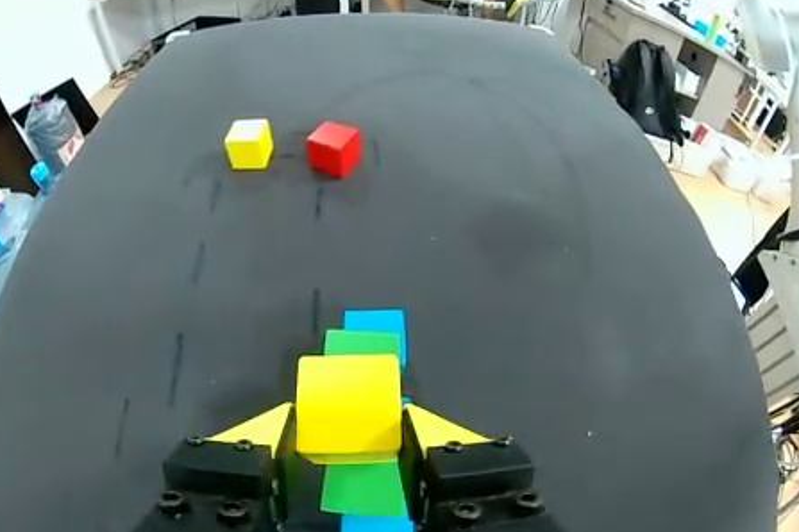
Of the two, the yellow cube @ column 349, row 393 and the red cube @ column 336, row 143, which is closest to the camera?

The yellow cube

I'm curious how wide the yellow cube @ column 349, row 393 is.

About 3.1 centimetres

